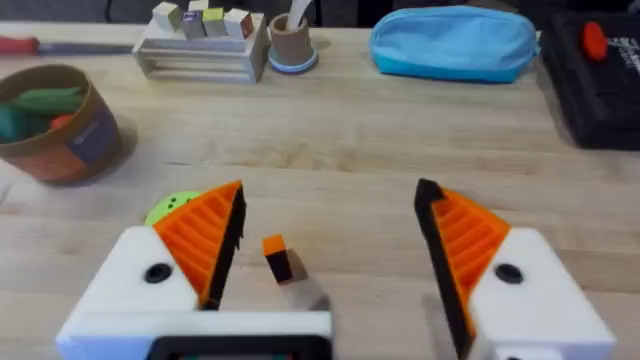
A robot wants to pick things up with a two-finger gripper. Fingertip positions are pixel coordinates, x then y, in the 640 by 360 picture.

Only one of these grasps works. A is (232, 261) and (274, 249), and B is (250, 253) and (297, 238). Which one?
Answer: B

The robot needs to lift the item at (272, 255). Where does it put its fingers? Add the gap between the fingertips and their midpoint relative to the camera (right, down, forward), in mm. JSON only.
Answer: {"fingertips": [[255, 260], [296, 247]], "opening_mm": 41, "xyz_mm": [-46, 77, 355]}

